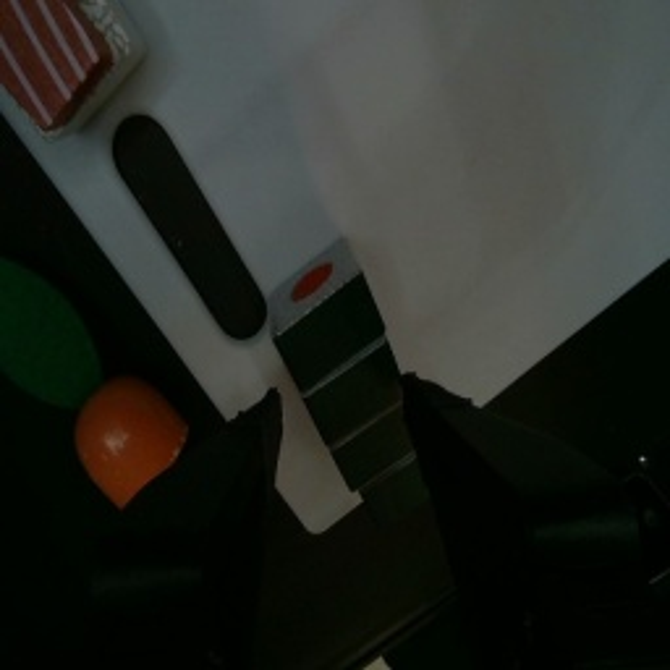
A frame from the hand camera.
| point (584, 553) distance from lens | 7.2 cm. |
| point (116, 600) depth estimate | 6.9 cm. |
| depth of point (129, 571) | 6.9 cm. |
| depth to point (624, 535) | 7.2 cm. |
